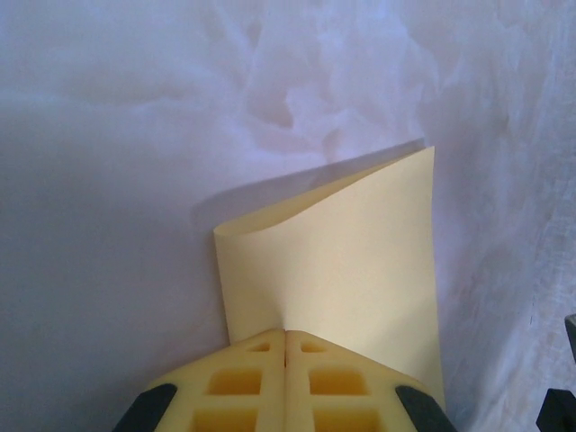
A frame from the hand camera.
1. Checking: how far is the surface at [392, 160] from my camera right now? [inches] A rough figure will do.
5 inches.
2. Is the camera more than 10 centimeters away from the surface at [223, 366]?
No.
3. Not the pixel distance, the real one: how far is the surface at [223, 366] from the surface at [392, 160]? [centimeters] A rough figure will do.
9 centimeters.
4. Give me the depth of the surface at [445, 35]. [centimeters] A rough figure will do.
14 centimeters.
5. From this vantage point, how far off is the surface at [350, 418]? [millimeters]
60 millimeters.
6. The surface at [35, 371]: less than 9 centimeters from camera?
Yes.
